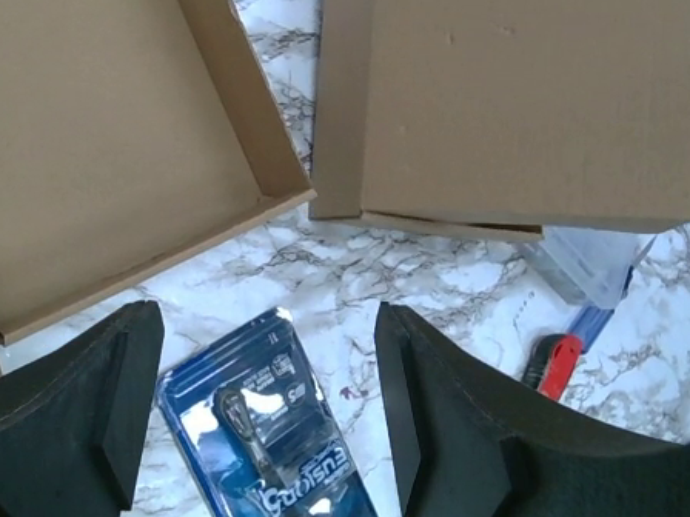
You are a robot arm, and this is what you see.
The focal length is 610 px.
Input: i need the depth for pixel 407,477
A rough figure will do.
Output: 5 inches
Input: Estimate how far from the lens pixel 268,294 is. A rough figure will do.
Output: 16 inches
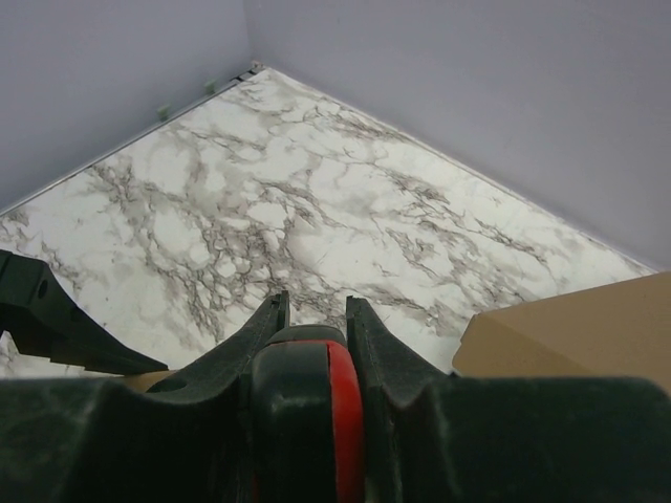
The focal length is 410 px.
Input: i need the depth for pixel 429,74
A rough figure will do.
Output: 22 inches
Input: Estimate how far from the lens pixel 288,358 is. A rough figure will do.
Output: 3 inches
